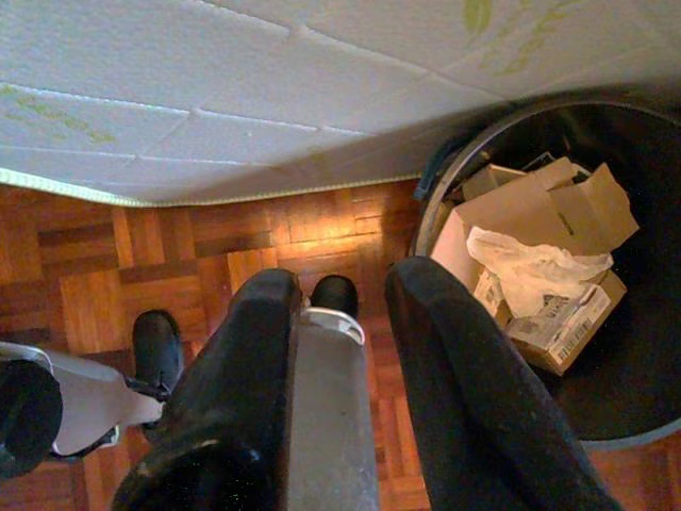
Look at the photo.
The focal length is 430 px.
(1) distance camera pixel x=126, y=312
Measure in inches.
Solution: 26.8 inches
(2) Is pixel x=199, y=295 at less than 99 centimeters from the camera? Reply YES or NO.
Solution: YES
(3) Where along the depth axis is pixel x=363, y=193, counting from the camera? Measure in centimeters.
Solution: 66.9 centimeters
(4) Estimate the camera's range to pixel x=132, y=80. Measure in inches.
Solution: 9.7 inches
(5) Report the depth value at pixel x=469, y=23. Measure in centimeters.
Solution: 24.2 centimeters
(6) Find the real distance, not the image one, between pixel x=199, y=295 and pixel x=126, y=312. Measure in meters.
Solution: 0.122 meters
